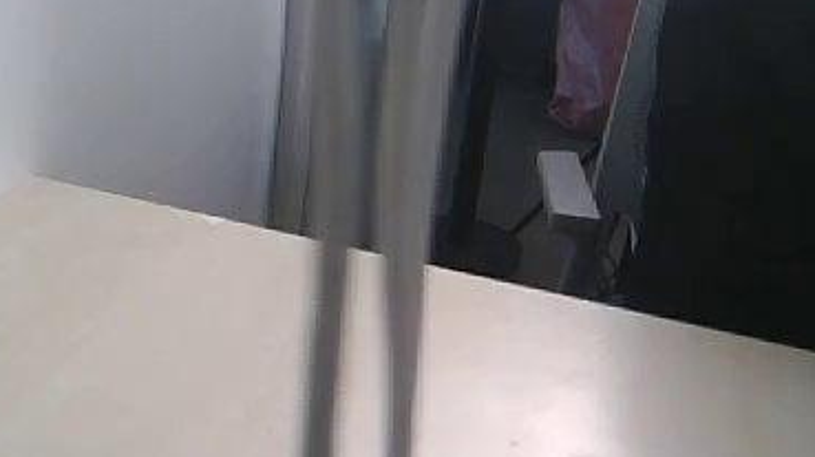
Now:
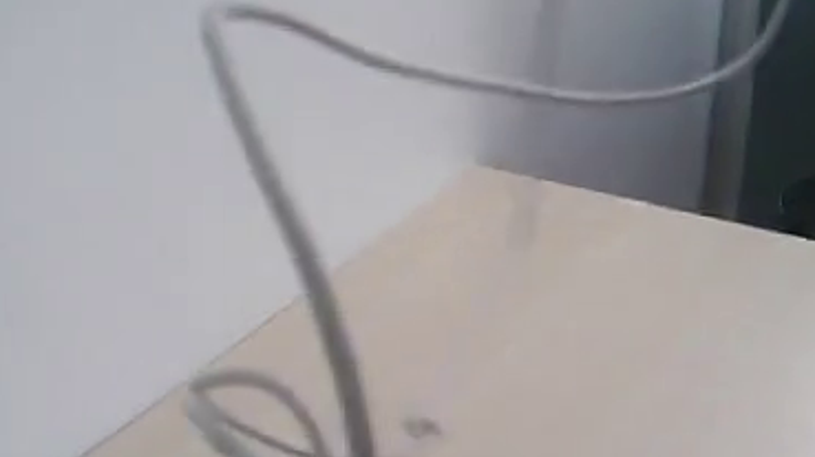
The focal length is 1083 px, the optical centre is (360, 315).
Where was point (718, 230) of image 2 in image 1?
[297, 245]
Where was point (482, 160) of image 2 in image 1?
[39, 171]
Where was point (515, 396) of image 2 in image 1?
[87, 406]
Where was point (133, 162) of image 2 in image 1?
out of view
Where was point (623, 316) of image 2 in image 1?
[206, 323]
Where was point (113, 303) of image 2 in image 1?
out of view
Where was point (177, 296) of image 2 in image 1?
out of view
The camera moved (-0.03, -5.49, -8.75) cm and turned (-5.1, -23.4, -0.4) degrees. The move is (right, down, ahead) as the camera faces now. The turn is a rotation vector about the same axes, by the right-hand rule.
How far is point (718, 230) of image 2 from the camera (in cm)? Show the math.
Same point in image 1: (297, 245)
Lens distortion: small
Without the rotation = (297, 245) rotated by (5.1, 23.4, 0.4) degrees = (759, 140)
Disparity in y = 140 - 230 = -90 px
Pixels from centre = 140 - 315 = -175 px
Depth = (focal length * move down - pixels from centre * move ahead) / disparity = (1083 * (-5.49) - (-175) * (-8.75)) / (-90) = (-5945.67 - 1531.25) / (-90) = -7476.92 / (-90) = 83.1 cm
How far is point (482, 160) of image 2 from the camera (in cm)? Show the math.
Same point in image 1: (39, 171)
Lens distortion: small
Without the rotation = (39, 171) rotated by (5.1, 23.4, 0.4) degrees = (491, 76)
Disparity in y = 76 - 160 = -84 px
Pixels from centre = 76 - 315 = -239 px
Depth = (focal length * move down - pixels from centre * move ahead) / disparity = (1083 * (-5.49) - (-239) * (-8.75)) / (-84) = (-5945.67 - 2091.25) / (-84) = -8036.92 / (-84) = 95.7 cm
